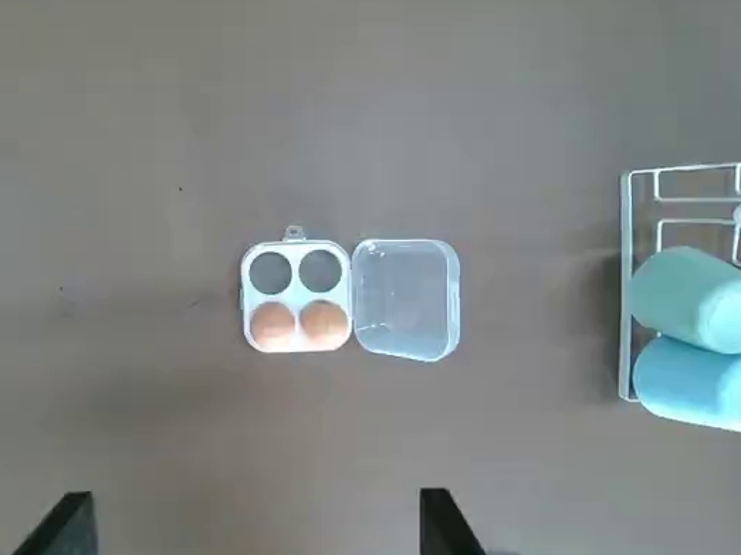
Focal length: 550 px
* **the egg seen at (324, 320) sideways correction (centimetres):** 4 to the right
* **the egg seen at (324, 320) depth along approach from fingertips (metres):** 0.35
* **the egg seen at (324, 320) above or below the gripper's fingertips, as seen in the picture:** above
